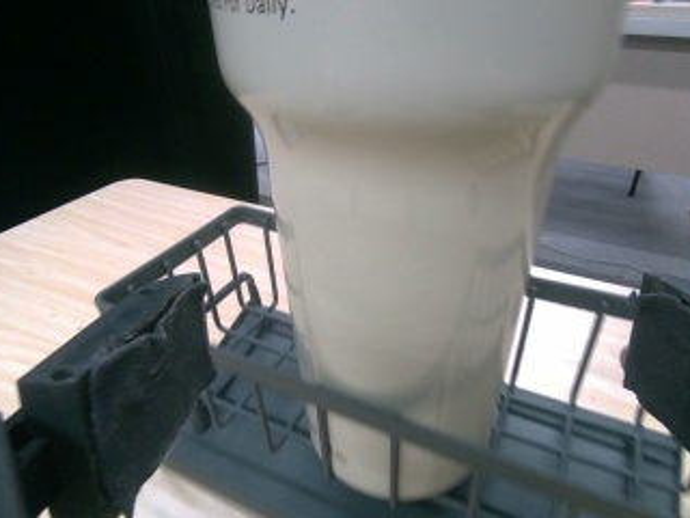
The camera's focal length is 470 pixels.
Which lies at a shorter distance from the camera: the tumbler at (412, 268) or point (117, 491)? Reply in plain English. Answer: Point (117, 491), by the look of it.
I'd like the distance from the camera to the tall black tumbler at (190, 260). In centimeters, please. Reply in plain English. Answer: I don't see a tall black tumbler.
